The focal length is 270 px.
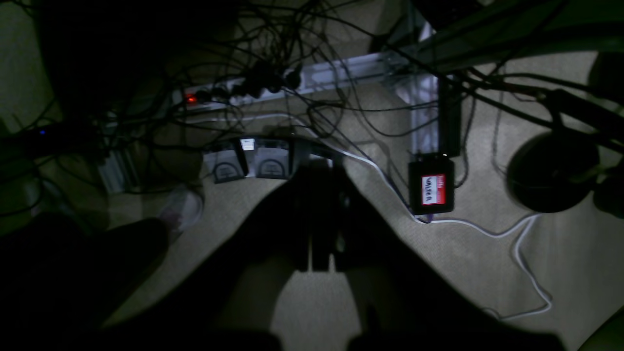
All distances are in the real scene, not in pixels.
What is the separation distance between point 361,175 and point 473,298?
0.58m

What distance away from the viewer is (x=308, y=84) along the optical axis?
1.956ft

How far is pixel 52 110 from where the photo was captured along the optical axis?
0.71 meters

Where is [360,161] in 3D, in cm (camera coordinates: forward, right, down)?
(72.0, 11.9, -4.5)

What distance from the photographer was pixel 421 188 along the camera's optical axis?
2.105 feet

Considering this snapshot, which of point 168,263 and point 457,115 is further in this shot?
point 168,263

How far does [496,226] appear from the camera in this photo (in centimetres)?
77.4

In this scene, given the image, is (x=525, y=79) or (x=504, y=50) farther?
(x=525, y=79)

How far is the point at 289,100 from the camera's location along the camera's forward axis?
67.1 cm

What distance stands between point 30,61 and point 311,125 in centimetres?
75.6

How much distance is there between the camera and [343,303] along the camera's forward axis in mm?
867

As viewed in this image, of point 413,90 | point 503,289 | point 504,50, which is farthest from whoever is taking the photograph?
point 503,289

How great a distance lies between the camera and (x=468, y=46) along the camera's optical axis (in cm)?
33.1

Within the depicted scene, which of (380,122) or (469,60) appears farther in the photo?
(380,122)

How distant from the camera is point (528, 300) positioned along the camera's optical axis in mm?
848

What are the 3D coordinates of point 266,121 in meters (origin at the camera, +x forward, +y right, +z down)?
(0.696, -0.133, -0.149)

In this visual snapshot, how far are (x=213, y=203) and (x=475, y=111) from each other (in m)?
0.76

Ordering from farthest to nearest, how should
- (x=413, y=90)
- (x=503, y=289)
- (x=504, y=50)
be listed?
1. (x=503, y=289)
2. (x=413, y=90)
3. (x=504, y=50)

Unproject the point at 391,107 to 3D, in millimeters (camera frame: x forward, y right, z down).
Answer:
(662, 185, -176)

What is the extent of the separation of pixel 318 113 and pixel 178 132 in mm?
385

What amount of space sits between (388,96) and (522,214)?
0.52 m

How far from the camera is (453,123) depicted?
0.60 m

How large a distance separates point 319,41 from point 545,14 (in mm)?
476
